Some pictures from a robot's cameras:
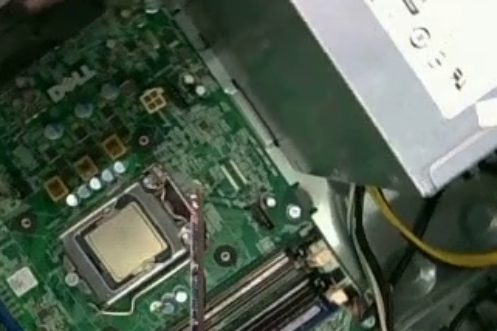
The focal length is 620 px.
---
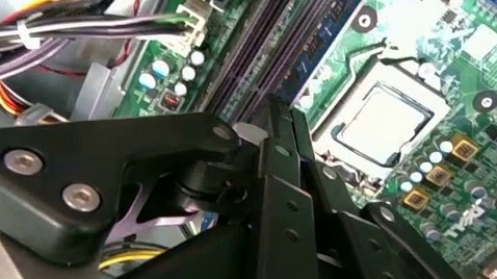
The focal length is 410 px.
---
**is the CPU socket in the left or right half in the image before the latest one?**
left

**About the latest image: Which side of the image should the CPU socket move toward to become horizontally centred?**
left

